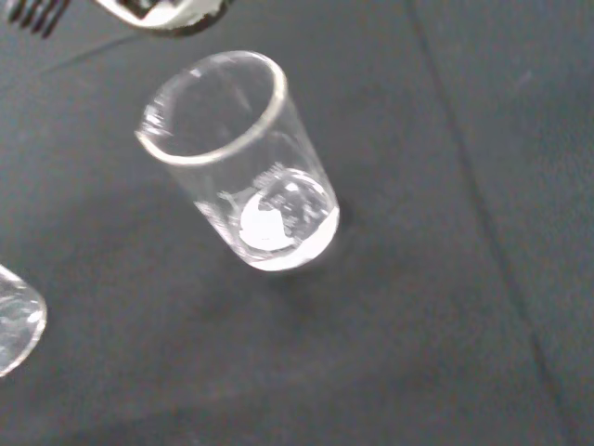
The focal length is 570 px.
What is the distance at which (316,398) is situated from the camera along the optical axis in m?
0.259

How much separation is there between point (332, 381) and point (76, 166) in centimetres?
27.4

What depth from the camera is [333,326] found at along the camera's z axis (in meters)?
0.277

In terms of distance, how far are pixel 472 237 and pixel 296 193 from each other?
3.54 inches

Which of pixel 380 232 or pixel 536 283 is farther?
pixel 380 232

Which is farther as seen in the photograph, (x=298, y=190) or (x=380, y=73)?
(x=380, y=73)

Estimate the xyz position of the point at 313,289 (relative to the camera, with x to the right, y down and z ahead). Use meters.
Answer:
(0.007, 0.034, 0.293)

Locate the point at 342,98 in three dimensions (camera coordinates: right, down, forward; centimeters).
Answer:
(2.8, -8.3, 37.3)

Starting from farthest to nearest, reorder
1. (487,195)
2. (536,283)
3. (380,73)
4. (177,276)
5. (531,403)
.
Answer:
1. (380,73)
2. (177,276)
3. (487,195)
4. (536,283)
5. (531,403)

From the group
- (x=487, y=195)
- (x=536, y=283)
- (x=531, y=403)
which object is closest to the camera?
(x=531, y=403)

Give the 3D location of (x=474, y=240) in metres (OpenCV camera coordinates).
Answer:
(0.086, 0.008, 0.279)

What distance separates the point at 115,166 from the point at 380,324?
24.1cm

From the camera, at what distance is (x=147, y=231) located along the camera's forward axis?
14.23 inches

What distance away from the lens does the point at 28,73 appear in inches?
21.25

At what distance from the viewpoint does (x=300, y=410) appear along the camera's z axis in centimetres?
25.8

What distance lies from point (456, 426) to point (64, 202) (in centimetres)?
30.7

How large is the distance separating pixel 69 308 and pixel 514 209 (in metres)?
0.260

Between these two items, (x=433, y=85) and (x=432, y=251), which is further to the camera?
(x=433, y=85)

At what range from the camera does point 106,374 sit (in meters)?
0.307

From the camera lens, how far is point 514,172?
0.968 feet

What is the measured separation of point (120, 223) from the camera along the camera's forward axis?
375 mm

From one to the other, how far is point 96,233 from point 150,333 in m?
0.099

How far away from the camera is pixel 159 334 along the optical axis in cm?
31.0
